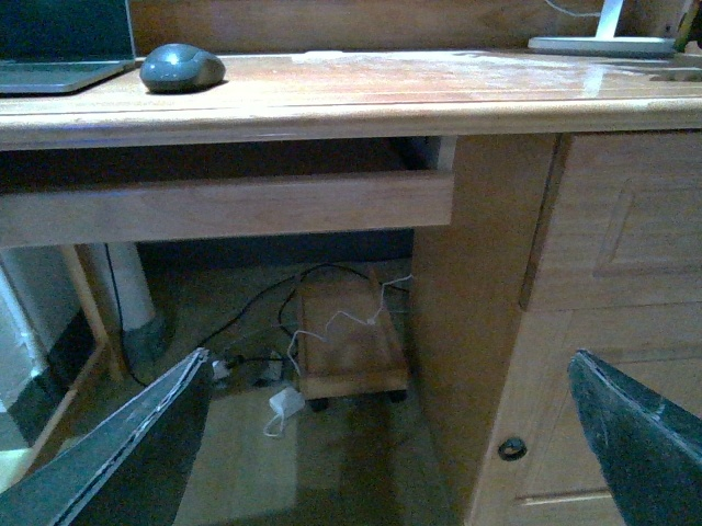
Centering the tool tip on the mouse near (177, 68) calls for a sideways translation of 161 mm left.
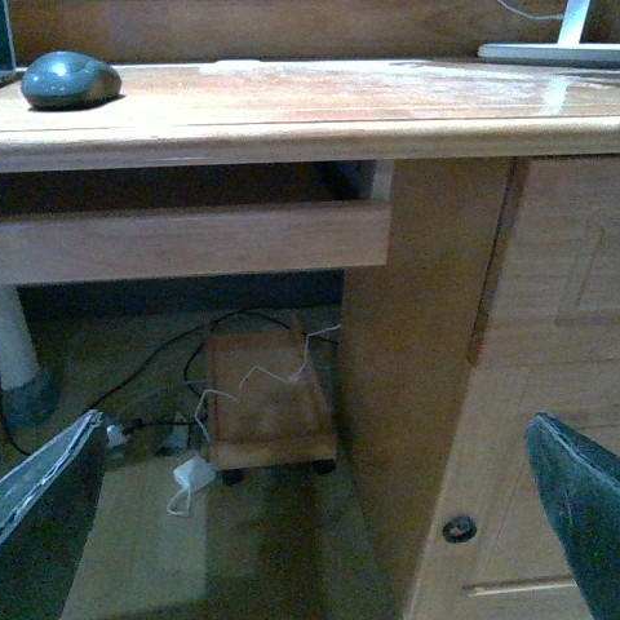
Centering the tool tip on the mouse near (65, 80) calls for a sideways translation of 161 mm left.
